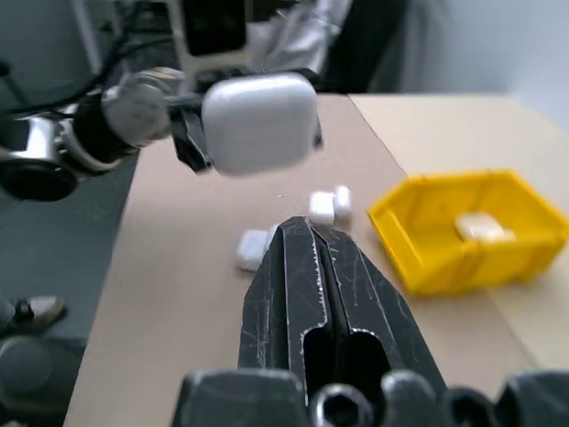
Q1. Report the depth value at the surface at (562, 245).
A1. 351 millimeters

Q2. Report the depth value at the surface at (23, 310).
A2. 970 millimeters

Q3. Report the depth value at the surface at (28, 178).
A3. 327 millimeters

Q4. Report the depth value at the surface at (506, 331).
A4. 345 millimeters

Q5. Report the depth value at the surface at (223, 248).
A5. 410 millimeters

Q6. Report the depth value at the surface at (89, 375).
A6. 296 millimeters

